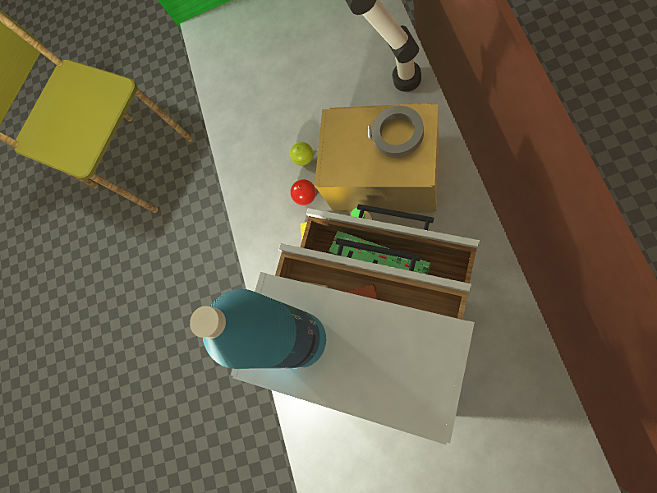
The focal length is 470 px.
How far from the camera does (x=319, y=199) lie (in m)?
1.258

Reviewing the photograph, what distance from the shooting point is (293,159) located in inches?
49.44

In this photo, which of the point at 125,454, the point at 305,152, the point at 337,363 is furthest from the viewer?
the point at 125,454

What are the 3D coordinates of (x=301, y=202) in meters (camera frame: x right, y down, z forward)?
(-0.069, -0.114, 1.220)

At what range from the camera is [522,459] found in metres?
1.001

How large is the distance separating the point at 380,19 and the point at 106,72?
134.5 centimetres

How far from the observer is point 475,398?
105.1 centimetres

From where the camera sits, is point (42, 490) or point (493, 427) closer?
point (493, 427)

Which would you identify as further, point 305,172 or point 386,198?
point 305,172

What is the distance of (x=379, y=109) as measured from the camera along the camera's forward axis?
1084 mm

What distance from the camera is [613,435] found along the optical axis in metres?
1.263

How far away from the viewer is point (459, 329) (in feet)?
2.265

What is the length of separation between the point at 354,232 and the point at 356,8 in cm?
44.7

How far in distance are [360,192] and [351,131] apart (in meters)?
0.145

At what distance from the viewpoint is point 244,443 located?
1853mm

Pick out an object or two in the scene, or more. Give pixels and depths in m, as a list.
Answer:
- bottle (258, 332): 0.496 m

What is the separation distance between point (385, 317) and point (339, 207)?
53.0 cm

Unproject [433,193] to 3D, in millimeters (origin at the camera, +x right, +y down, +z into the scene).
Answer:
(235, -119, 1057)
